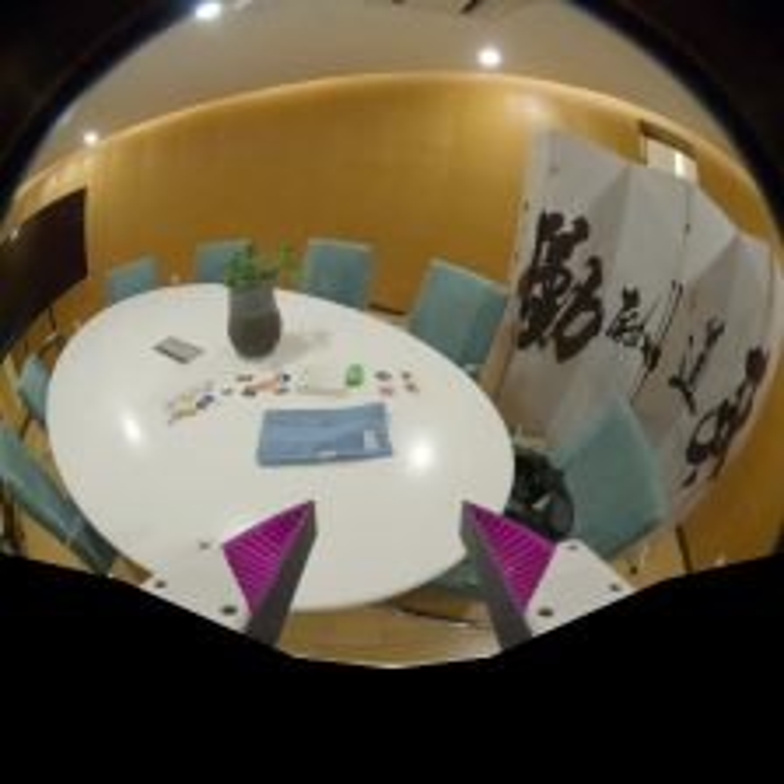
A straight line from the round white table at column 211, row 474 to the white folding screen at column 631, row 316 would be 171.3 cm long.
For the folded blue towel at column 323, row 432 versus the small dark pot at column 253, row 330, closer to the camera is the folded blue towel.
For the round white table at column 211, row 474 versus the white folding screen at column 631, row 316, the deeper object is the white folding screen.
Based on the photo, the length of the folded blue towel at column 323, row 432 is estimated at 32.8 cm.
